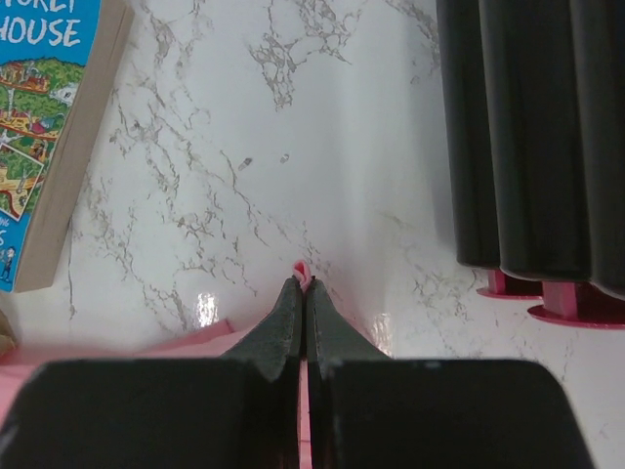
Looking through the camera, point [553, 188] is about 131 mm away.
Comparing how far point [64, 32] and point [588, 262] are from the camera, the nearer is point [588, 262].
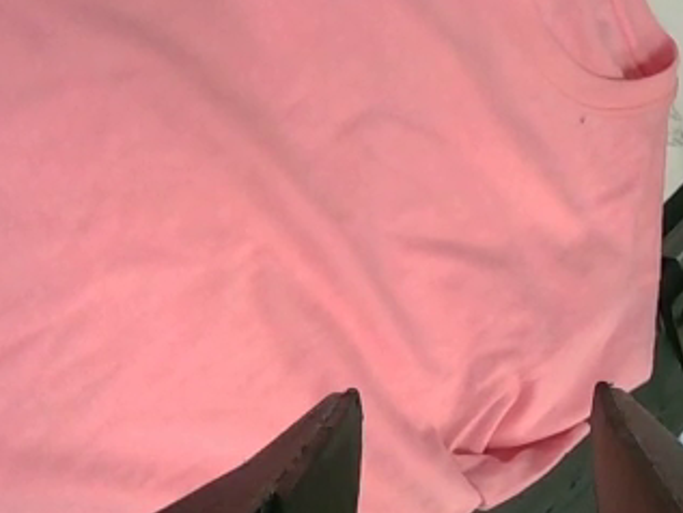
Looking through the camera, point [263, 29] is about 306 mm away.
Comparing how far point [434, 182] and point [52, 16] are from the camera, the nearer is point [52, 16].
